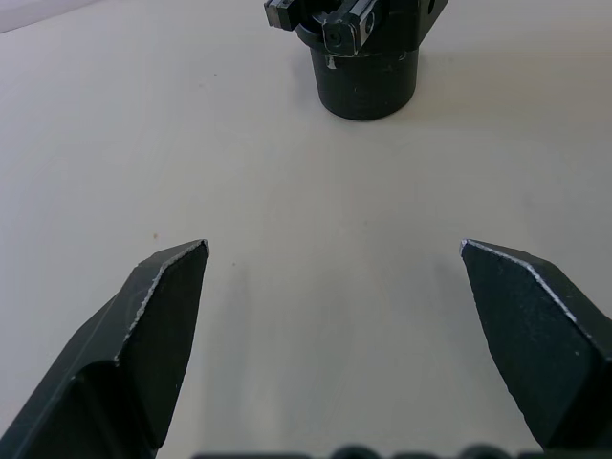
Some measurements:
point column 387, row 295 observed depth = 13.4 cm
point column 494, row 271 depth value = 8.6 cm
straight-line distance point column 514, row 267 to point column 284, row 316 = 8.5 cm
deeper object, point column 317, row 330 vs point column 514, row 267 = point column 317, row 330
point column 345, row 120 observed depth = 18.9 cm
point column 284, row 316 z-depth = 14.1 cm
point column 394, row 337 depth from viewpoint = 12.5 cm
